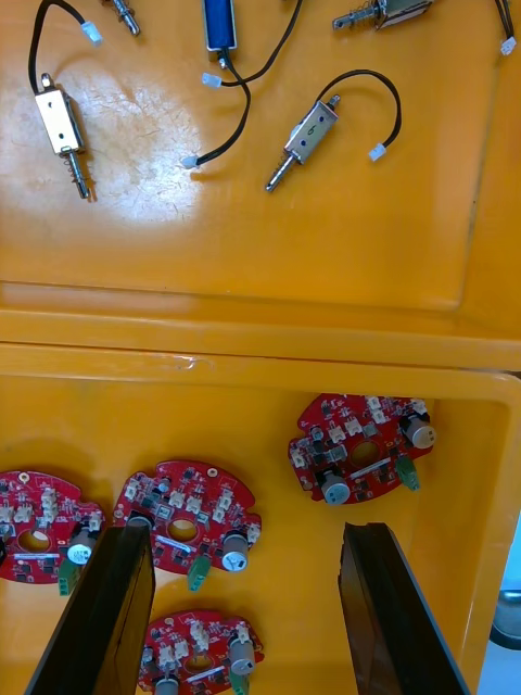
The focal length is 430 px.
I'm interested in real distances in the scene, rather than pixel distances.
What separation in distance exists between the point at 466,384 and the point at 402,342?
0.04 metres

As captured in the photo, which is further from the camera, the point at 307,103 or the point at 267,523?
the point at 267,523

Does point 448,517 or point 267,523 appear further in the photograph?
point 267,523

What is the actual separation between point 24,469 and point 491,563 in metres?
0.28

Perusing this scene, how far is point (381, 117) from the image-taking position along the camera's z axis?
0.24 meters

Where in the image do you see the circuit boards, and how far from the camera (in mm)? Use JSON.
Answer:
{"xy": [206, 506], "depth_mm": 266}

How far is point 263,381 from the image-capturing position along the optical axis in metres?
0.20

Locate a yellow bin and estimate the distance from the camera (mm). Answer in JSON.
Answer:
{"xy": [217, 418], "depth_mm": 266}

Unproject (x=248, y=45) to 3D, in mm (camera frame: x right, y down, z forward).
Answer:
(-1, -157, 227)

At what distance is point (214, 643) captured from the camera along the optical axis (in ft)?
0.94

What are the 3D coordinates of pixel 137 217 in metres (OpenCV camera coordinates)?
(-0.064, -0.068, 0.242)

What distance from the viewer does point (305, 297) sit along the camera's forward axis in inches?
10.12

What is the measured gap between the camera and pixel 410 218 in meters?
0.25

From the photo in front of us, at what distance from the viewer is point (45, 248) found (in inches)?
9.52

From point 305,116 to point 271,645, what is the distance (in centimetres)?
35.0

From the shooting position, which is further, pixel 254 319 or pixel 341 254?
pixel 341 254

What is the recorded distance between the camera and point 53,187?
9.29 inches

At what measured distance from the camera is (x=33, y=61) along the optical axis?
0.22 m

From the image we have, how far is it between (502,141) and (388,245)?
8.3 centimetres
